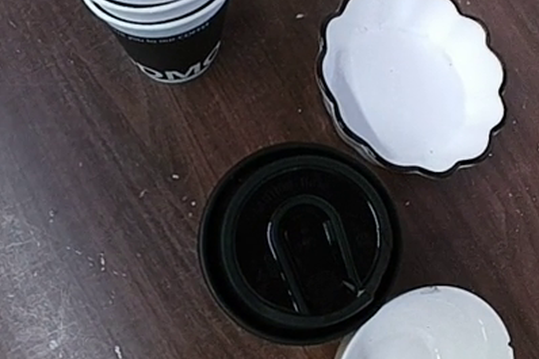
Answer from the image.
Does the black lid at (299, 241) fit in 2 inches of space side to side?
No.

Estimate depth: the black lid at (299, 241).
7.2 inches.

